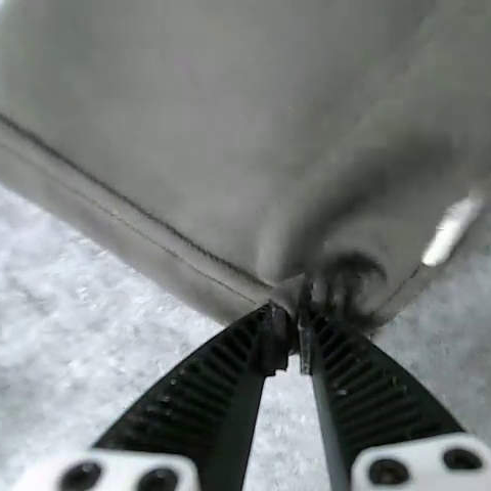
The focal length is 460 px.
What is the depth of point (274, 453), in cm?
18.4
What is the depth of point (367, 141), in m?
0.148
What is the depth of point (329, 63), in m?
0.143
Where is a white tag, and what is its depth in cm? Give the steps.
Location: (451, 228)
Edge pixels: (425, 265), (477, 190)
Size in the image = √((477 - 425)² + (265 - 190)²) = 91 px
Actual size ≈ 2.9 cm
Depth = focal length × actual size / size in the image = 460 × 2.9 / 91 = 14.7 cm
